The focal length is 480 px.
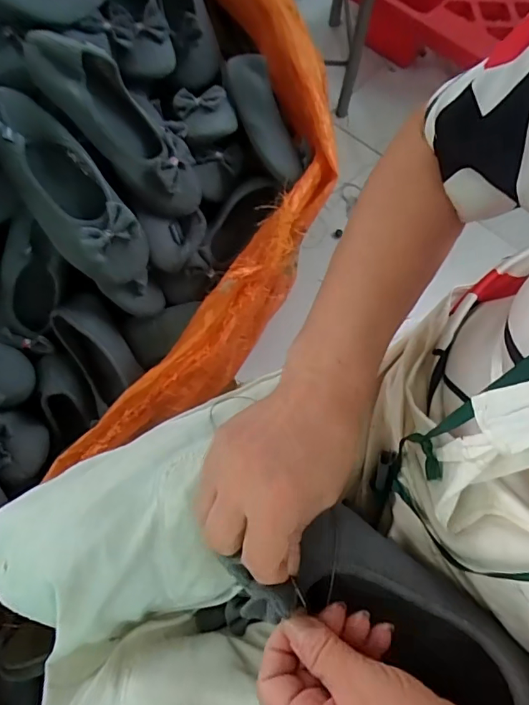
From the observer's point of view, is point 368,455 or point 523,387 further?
point 368,455

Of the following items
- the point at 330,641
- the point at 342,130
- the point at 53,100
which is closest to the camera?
the point at 330,641

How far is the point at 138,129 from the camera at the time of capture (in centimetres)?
60.4

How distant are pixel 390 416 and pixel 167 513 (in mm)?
185

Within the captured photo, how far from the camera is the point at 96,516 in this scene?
34.7 centimetres

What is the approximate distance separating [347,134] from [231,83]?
0.490 metres

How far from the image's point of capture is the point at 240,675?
332 mm

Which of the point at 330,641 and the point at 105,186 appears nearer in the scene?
the point at 330,641

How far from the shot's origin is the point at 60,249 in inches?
22.75

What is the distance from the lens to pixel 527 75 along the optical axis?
242 millimetres

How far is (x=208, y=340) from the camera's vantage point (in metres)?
0.568

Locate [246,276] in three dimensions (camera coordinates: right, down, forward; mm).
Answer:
(-22, -90, 561)

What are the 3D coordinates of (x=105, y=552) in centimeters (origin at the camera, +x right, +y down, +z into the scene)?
(-11.1, 14.0, 33.4)

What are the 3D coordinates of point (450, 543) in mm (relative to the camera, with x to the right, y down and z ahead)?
(109, 111, 278)

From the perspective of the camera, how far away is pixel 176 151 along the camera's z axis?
0.611 m

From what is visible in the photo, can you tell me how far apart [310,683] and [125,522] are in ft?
0.529

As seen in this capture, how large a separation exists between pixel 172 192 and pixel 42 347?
269 millimetres

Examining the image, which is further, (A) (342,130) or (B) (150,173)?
(A) (342,130)

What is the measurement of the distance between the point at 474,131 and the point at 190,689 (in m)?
0.402

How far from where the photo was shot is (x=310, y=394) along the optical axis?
11.20 inches

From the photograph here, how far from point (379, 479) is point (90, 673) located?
0.295 meters

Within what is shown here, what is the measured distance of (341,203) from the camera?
102.7cm

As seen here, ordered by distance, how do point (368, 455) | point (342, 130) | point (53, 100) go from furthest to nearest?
point (342, 130) > point (53, 100) > point (368, 455)
